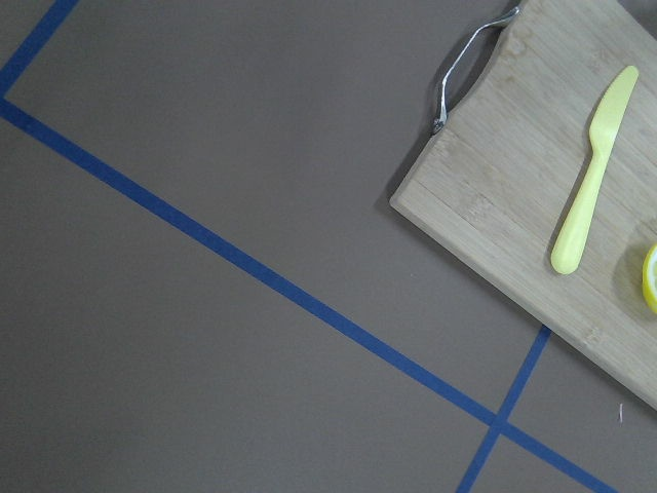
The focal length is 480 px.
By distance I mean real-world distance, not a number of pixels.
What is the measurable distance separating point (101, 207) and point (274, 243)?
0.107 metres

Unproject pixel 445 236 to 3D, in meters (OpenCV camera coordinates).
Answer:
(0.080, -0.009, 0.331)

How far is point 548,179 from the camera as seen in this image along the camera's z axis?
1.153ft

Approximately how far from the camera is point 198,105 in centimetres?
30.3

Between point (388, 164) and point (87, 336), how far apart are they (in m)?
0.222

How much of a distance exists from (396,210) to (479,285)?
86mm

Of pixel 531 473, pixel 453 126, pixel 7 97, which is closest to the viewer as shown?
pixel 7 97

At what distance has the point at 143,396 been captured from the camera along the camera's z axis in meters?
0.293

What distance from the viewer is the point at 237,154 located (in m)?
0.309

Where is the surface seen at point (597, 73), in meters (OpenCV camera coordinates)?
(0.206, -0.135, 0.365)

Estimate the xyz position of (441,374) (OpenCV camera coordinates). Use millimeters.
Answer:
(81, 89, 342)

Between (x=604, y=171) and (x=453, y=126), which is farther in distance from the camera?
(x=604, y=171)

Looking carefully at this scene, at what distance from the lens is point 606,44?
36.8 centimetres

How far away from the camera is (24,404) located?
0.277m

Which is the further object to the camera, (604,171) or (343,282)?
(604,171)

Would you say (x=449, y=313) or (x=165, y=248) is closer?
(x=165, y=248)

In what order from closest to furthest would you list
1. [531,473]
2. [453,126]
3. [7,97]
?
[7,97], [453,126], [531,473]

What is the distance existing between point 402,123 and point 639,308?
23.4cm

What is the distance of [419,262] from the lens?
33.9 centimetres

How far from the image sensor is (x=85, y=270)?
286mm

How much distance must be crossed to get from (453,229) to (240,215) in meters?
0.146

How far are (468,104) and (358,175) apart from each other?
0.308 feet

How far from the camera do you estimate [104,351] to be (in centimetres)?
28.8
